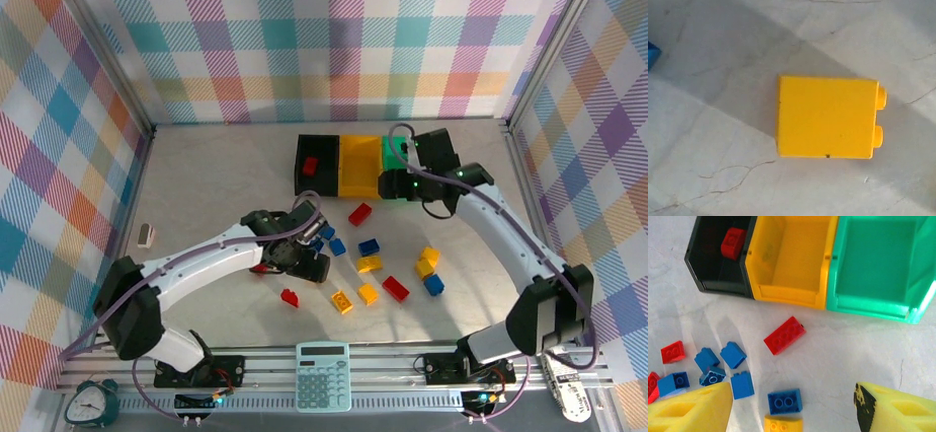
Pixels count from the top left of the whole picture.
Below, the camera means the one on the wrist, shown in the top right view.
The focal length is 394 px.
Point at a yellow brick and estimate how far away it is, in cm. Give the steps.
Position in the image: (828, 117)
Opposite edges: (777, 116), (876, 119)
Span in the image = sqrt((876 - 777)^2 + (119 - 116)^2) = 99 px
True span: about 3.9 cm
Depth = focal length * true span / span in the image = 394 * 3.9 / 99 = 15.5 cm
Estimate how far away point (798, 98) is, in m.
0.151
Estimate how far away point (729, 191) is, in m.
0.189
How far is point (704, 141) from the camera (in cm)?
18.3
